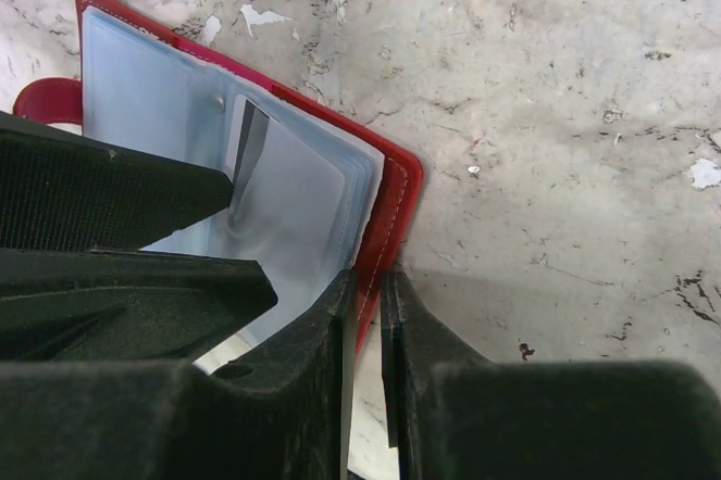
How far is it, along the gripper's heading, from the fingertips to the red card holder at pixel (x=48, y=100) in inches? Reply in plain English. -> Along the tool axis, the red card holder sits beyond the tool tip by 3.2 in.
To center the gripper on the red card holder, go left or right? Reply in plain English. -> For alignment with the red card holder, the direction of travel is left.
